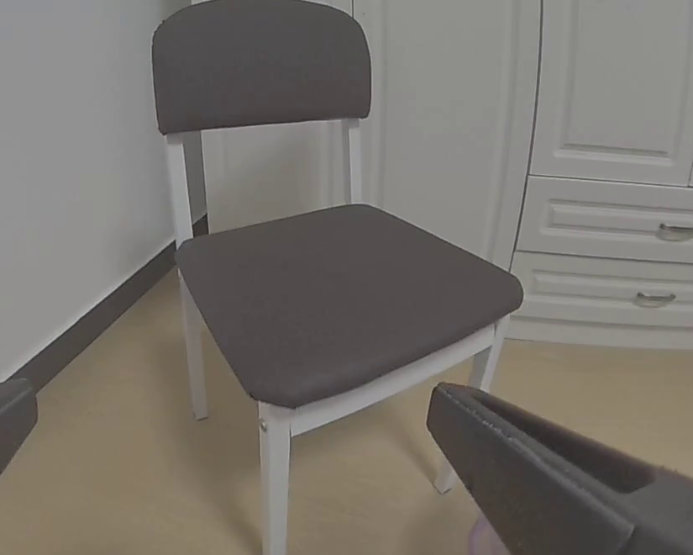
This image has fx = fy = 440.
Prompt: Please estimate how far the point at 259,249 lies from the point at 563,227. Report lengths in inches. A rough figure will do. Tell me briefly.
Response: Approximately 29 in.

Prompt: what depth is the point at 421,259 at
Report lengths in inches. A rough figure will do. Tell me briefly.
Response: Maybe 25 in.

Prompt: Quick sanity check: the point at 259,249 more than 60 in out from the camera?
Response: no

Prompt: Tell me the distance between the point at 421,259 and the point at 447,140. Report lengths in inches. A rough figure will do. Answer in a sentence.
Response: It's about 17 in.

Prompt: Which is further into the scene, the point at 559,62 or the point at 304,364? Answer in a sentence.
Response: The point at 559,62 is more distant.

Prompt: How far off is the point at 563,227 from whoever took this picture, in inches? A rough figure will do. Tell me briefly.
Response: About 40 in from the camera.

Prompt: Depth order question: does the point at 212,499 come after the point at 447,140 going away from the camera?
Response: no

